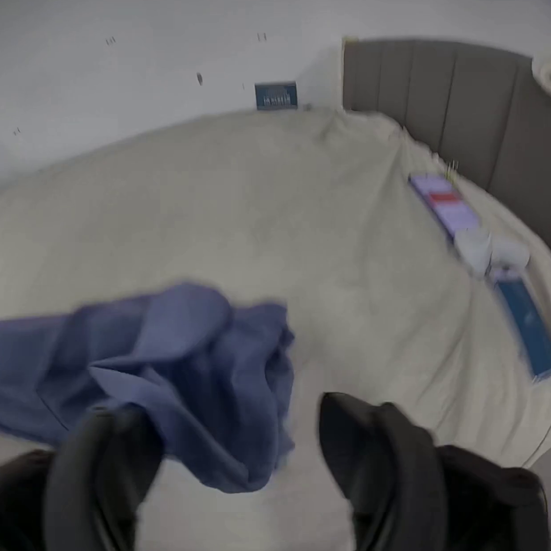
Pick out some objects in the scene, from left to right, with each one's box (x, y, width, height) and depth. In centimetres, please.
dark blue box: [255, 82, 43, 28], 88.5 cm
smartphone: [409, 173, 71, 67], 28.9 cm

